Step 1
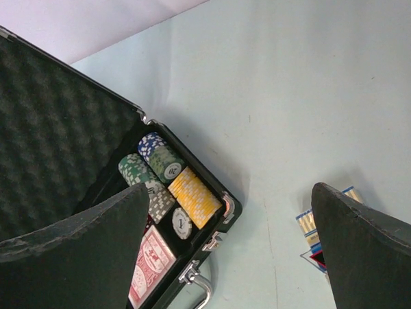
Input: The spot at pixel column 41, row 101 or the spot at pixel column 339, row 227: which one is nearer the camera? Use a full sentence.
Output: The nearer to the camera, of the spot at pixel column 41, row 101 and the spot at pixel column 339, row 227, is the spot at pixel column 339, row 227.
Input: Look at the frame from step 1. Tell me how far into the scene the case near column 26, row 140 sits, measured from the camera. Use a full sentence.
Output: The case near column 26, row 140 sits 40.9 cm from the camera.
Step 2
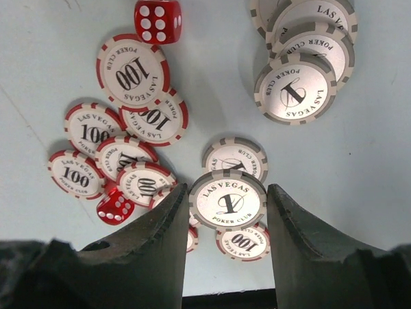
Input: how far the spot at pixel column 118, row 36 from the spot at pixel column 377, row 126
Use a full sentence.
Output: A string stretched from the spot at pixel column 118, row 36 to the spot at pixel column 377, row 126 would measure 14.2 cm.
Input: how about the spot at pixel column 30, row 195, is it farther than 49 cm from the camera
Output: No
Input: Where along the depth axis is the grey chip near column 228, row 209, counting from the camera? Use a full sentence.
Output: Relative to the camera, the grey chip near column 228, row 209 sits at a depth of 14.3 cm.
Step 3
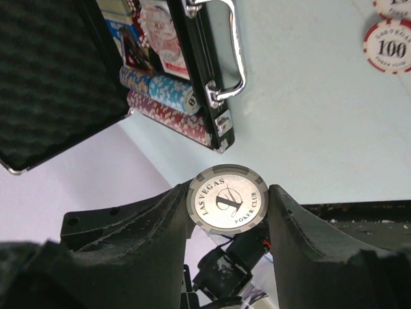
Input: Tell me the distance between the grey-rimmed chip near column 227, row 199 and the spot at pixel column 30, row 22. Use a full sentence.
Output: In the real scene, the grey-rimmed chip near column 227, row 199 and the spot at pixel column 30, row 22 are separated by 39.0 cm, point to point.
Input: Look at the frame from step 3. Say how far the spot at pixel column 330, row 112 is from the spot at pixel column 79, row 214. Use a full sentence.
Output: A string stretched from the spot at pixel column 330, row 112 to the spot at pixel column 79, row 214 would measure 23.2 cm.
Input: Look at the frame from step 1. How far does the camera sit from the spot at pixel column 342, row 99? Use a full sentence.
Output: The z-distance from the camera to the spot at pixel column 342, row 99 is 32.1 cm.
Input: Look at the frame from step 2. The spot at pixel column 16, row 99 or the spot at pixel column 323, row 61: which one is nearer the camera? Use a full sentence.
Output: Depth-wise, of the spot at pixel column 16, row 99 and the spot at pixel column 323, row 61, the nearer is the spot at pixel column 323, row 61.
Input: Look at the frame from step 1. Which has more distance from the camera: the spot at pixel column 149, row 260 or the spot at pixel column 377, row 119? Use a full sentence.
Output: As for the spot at pixel column 377, row 119 and the spot at pixel column 149, row 260, the farther away is the spot at pixel column 149, row 260.
